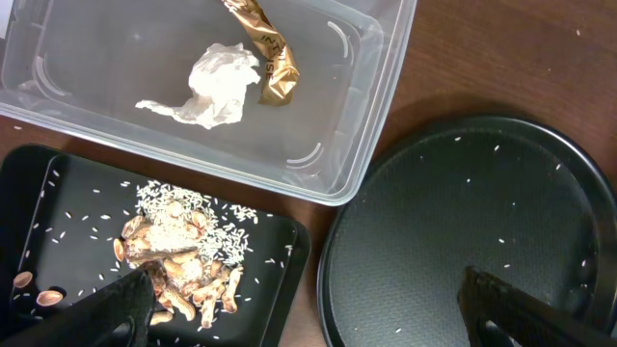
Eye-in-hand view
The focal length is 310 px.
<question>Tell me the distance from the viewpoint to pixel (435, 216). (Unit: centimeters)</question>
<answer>About 35.0 cm</answer>
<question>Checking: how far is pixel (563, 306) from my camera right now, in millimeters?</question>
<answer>About 379 mm</answer>
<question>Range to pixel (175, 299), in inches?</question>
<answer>About 12.4 in</answer>
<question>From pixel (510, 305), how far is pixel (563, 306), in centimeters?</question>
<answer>About 42.6 cm</answer>
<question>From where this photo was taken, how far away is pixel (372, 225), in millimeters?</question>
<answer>About 343 mm</answer>
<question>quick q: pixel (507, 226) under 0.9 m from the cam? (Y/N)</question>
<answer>Y</answer>
